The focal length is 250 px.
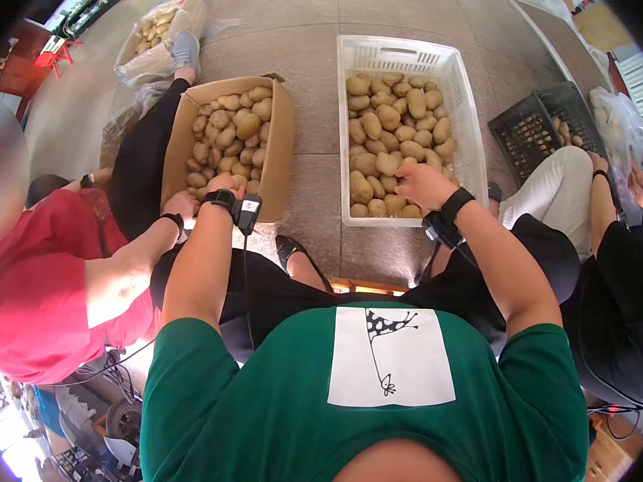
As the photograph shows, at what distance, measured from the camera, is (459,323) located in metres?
0.260

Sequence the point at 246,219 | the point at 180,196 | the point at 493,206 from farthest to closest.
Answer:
the point at 493,206 > the point at 180,196 > the point at 246,219

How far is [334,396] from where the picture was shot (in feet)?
0.616

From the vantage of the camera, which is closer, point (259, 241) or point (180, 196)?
point (180, 196)

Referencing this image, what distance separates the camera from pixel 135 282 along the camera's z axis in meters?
0.330

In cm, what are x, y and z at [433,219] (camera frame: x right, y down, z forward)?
(17.7, -3.5, 36.1)

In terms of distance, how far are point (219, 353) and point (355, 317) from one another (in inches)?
6.36

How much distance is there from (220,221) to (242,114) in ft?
1.248

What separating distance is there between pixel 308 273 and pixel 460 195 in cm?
42.7

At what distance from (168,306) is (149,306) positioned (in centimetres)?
25.4

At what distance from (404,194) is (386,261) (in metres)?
0.340

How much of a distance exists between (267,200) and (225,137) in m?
0.230

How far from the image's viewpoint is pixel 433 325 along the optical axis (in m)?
0.253

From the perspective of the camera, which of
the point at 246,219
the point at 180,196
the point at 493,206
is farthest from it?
the point at 493,206

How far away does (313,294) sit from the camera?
1.418ft

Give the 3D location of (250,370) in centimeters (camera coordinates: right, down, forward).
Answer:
(-7.1, 12.9, 21.5)

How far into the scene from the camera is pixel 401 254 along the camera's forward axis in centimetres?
71.5

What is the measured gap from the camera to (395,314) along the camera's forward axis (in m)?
0.281

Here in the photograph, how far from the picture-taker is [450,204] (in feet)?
1.061

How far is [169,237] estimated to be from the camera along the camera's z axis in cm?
45.8

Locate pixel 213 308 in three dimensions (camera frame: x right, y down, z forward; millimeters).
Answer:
(-152, 94, 314)
